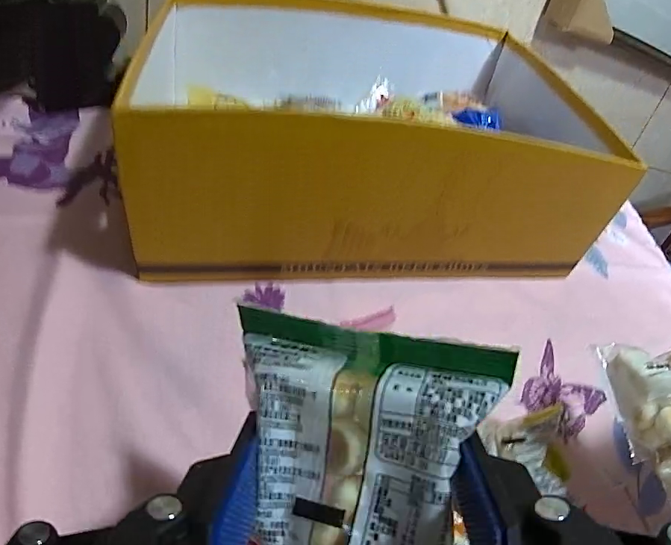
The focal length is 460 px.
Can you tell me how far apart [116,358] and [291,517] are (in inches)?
6.76

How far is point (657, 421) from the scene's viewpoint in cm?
15.0

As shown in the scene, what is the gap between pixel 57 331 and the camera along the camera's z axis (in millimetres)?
232

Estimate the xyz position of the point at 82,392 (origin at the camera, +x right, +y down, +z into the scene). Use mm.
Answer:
(-137, 62, 214)

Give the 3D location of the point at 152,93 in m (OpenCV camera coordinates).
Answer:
(-0.124, -0.123, 0.278)

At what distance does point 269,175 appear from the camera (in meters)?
0.22

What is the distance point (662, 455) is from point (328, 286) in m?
0.22

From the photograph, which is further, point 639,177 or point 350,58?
point 350,58

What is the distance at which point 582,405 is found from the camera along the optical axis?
0.876ft

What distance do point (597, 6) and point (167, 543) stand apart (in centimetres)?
63.4

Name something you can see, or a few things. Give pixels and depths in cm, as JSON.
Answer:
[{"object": "green-topped biscuit packet", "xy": [364, 450], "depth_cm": 10.0}, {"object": "open yellow box", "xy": [357, 204], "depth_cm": 24.9}]

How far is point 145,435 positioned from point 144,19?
430 mm

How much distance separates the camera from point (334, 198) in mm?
243

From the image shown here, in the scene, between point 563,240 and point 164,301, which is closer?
point 164,301

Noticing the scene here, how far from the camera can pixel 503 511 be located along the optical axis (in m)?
0.07

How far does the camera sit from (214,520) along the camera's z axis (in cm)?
7.2

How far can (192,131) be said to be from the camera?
19.5 centimetres
